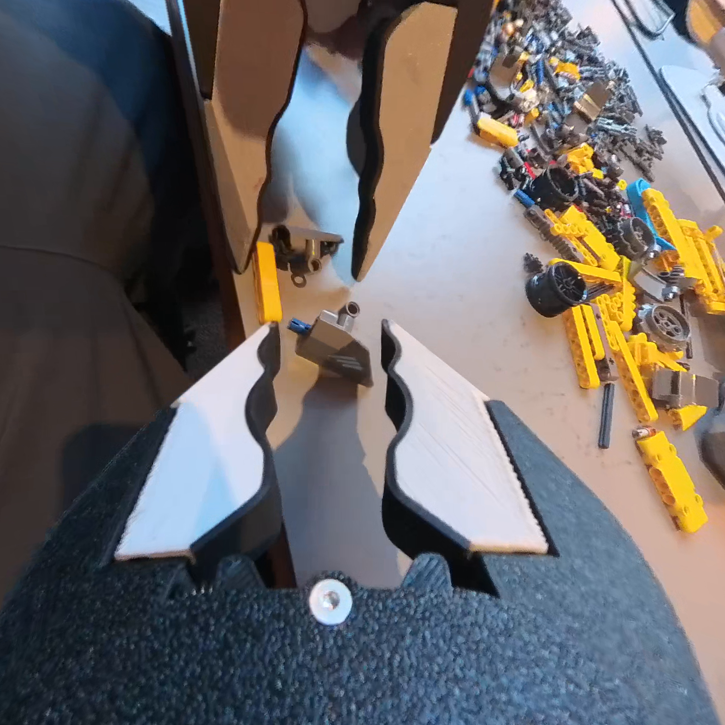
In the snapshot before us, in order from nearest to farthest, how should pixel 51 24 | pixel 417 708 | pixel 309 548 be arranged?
pixel 417 708, pixel 309 548, pixel 51 24

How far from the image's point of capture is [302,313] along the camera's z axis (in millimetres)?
175

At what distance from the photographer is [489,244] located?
0.833ft

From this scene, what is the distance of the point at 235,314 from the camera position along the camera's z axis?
0.166 metres

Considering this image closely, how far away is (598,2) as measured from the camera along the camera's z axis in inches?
20.32

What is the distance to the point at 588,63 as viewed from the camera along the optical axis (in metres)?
0.410

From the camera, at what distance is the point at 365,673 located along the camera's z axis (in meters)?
0.045

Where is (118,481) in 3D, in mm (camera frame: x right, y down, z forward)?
(-48, 23, 69)

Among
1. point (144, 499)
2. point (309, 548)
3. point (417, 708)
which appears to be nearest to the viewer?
point (417, 708)

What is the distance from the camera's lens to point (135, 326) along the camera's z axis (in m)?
0.238

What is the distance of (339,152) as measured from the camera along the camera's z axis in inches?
8.65

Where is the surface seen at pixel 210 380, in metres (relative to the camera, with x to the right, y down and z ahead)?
(-0.042, 0.005, 0.099)

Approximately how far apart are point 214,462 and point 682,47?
2.932 feet

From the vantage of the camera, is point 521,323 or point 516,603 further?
point 521,323

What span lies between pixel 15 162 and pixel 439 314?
10.47 inches

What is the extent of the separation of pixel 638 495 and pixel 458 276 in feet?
0.558

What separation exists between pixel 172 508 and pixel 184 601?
0.065 ft

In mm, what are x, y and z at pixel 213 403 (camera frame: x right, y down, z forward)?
(-38, 10, 91)

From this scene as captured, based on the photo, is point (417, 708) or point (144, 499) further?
point (144, 499)

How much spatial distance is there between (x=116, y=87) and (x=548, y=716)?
1.205 feet

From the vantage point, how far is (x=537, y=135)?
0.324 m

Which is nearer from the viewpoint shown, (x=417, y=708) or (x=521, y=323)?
(x=417, y=708)
